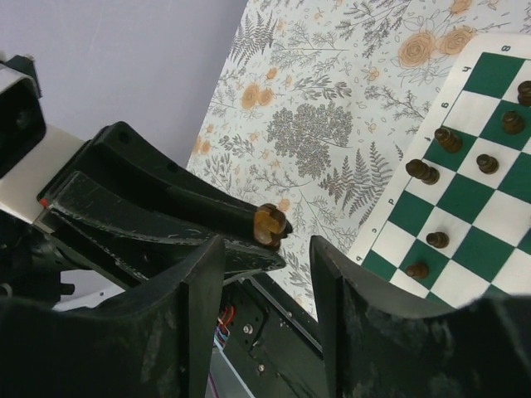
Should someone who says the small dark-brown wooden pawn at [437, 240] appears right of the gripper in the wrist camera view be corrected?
no
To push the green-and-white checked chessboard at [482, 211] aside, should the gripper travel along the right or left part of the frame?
right
